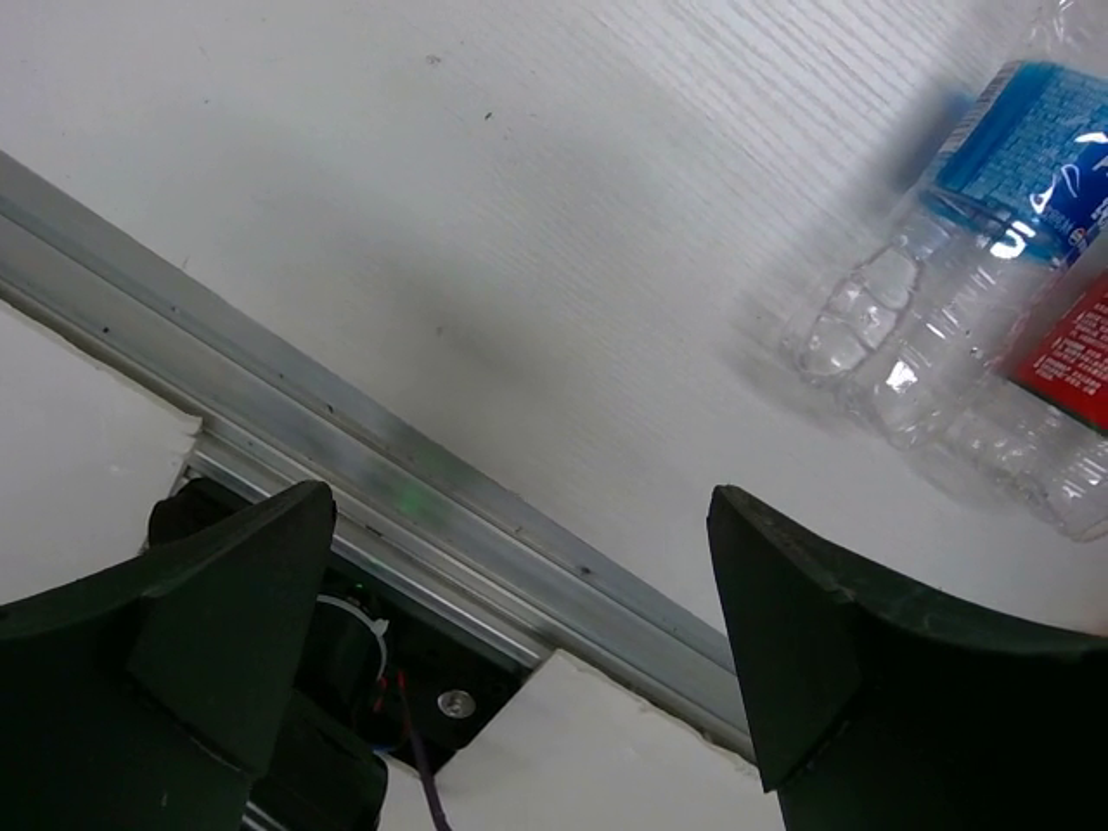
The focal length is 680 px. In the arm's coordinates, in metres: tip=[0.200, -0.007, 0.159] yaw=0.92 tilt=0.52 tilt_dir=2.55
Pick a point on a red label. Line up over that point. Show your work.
Red label: at (1063, 371)
Spot straight below the gripper: (544, 333)
Error right in the image ≈ 0.188 m
Error up in the image ≈ 0.000 m
Image right, in the arm's axes = (cos(yaw), sin(yaw)) = (cos(0.92), sin(0.92)) = (0.606, 0.796)
Image up, in the arm's axes = (-sin(yaw), cos(yaw)) = (-0.796, 0.606)
Move = error right · image right + error up · image up = 0.188 · (0.606, 0.796) + 0.000 · (-0.796, 0.606) = (0.114, 0.150) m
New position = tip + move = (0.200, -0.007) + (0.114, 0.150) = (0.314, 0.143) m
Length of the move = √(0.114² + 0.150²) = 0.188 m
Already lined up (within 0.02 m)? 0.188 ≥ 0.02, so no
